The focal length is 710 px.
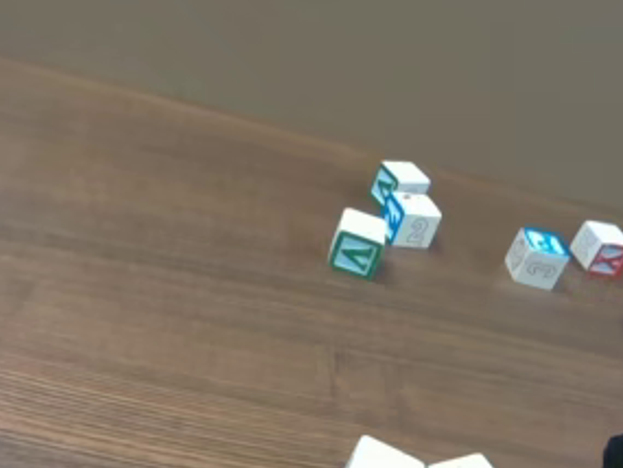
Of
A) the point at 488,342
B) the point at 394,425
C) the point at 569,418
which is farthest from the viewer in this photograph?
the point at 488,342

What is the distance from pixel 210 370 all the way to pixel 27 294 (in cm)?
10.0

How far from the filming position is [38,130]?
1.601ft

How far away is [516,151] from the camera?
63.6cm

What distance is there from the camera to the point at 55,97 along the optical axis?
537 mm

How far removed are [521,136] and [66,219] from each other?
15.76 inches

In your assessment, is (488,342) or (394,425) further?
(488,342)

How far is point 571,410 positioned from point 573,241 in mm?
201

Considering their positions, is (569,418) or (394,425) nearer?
(394,425)

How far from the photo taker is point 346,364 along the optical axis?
38.2 centimetres

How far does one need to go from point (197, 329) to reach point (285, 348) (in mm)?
47

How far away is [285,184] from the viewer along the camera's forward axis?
1.728ft

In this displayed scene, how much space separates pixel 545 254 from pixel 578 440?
14.8cm

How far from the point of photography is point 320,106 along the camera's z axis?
60.5 centimetres

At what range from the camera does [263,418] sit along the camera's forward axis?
33.1cm

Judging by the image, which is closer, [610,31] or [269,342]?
[269,342]

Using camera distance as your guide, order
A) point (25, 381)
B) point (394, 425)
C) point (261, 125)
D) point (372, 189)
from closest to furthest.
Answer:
1. point (25, 381)
2. point (394, 425)
3. point (372, 189)
4. point (261, 125)

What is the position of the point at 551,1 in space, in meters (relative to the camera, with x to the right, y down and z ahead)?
(0.191, -0.186, 0.566)

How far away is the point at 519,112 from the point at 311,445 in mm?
394

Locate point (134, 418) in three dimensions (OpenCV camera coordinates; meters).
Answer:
(-0.077, 0.080, 0.309)

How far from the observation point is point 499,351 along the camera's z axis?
434 millimetres

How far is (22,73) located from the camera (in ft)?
1.815

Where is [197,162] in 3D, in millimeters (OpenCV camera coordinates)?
(-84, -52, 516)
